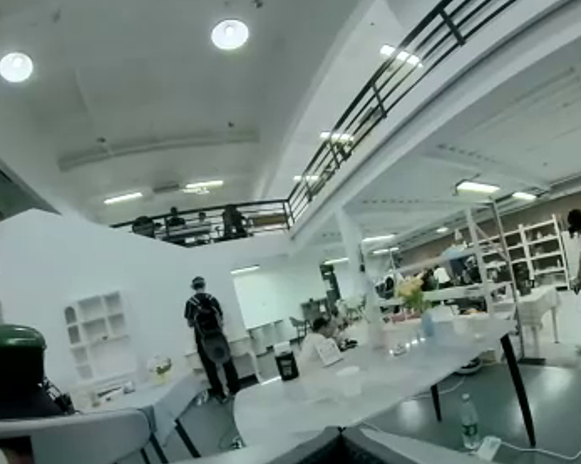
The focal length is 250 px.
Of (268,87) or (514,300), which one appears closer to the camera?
(514,300)

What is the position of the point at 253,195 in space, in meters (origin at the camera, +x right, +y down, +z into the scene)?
(-1.118, -1.126, 8.031)

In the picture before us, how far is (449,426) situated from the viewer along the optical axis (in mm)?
1089

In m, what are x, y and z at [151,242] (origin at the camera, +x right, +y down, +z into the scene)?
(-2.199, 0.072, 3.964)

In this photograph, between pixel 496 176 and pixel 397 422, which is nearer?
pixel 397 422

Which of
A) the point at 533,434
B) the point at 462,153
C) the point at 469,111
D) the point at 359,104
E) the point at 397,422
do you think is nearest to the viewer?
the point at 533,434

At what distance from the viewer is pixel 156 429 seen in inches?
37.52

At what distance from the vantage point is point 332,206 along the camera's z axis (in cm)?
436.5

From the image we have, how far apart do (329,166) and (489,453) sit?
458.2 cm

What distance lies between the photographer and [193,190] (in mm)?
7384

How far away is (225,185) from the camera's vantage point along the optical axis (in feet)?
25.312

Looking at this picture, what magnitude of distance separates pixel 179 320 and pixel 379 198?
4.037 meters

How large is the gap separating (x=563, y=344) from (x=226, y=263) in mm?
5031

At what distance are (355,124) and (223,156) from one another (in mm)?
4493

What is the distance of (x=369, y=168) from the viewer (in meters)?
3.303

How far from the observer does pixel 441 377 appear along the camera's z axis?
0.530m

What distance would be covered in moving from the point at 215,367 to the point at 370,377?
10.034 feet

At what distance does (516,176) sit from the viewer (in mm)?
3847

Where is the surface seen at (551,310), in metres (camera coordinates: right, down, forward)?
(3.137, 0.734, 1.969)

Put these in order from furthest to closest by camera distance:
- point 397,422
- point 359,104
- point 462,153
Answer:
point 359,104
point 462,153
point 397,422

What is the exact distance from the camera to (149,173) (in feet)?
22.176

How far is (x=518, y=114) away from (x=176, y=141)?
7269mm

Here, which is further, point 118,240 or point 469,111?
point 118,240
